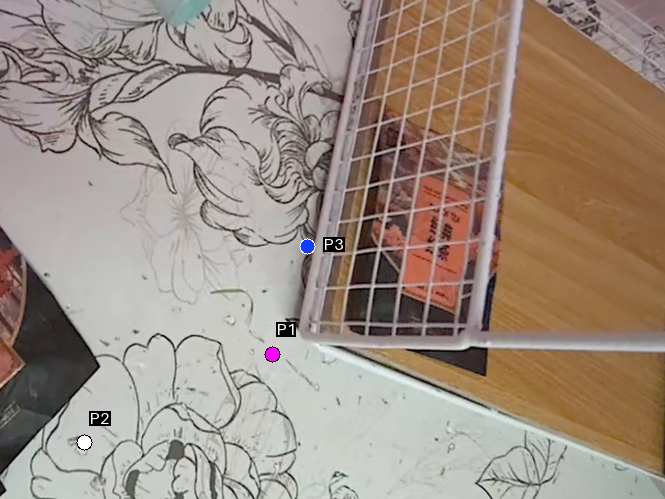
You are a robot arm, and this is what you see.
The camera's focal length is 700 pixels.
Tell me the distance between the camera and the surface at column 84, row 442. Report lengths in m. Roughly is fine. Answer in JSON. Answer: {"estimate_m": 0.23}
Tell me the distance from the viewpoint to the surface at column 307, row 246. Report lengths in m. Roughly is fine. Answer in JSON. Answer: {"estimate_m": 0.29}
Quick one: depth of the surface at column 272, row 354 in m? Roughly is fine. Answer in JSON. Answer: {"estimate_m": 0.28}
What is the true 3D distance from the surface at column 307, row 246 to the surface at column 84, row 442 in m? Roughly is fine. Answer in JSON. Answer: {"estimate_m": 0.11}
